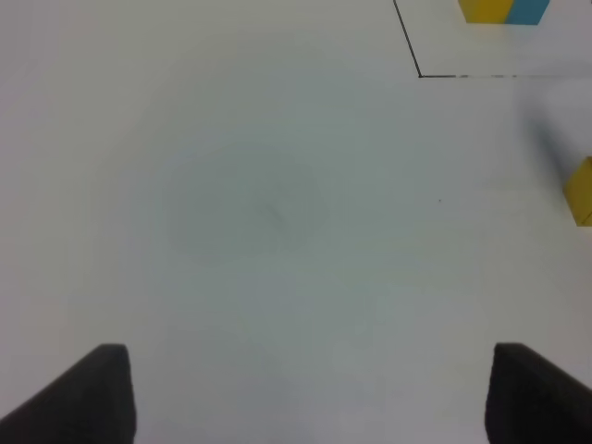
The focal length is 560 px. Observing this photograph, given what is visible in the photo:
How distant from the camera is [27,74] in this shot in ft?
1.597

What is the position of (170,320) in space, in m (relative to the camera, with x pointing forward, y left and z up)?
(0.368, 0.081, -0.066)

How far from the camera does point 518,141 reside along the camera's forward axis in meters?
0.482

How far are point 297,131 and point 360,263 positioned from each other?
0.436ft

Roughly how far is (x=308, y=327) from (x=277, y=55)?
0.272m

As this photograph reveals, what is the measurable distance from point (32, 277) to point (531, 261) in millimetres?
350

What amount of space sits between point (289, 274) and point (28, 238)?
0.184 meters

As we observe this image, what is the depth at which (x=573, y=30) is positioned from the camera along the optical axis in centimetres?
57.3

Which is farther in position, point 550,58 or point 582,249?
point 550,58

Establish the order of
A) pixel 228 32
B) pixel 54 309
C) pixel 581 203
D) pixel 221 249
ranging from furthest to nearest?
pixel 228 32 > pixel 581 203 > pixel 221 249 > pixel 54 309

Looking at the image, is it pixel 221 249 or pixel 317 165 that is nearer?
pixel 221 249

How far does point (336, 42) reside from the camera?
1.770 feet

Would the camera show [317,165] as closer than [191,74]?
Yes

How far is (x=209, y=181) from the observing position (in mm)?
436

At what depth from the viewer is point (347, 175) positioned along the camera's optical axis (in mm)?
449

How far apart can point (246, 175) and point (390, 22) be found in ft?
0.786

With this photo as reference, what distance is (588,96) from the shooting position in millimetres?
519

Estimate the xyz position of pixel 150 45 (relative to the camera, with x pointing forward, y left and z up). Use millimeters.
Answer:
(518, 132, 158)

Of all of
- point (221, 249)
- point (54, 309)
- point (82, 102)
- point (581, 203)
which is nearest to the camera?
point (54, 309)

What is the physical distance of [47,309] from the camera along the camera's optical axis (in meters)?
0.367

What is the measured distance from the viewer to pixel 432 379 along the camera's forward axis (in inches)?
14.14

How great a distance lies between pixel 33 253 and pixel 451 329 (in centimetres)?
28.9

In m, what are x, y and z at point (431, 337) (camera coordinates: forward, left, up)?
(0.376, -0.091, -0.079)
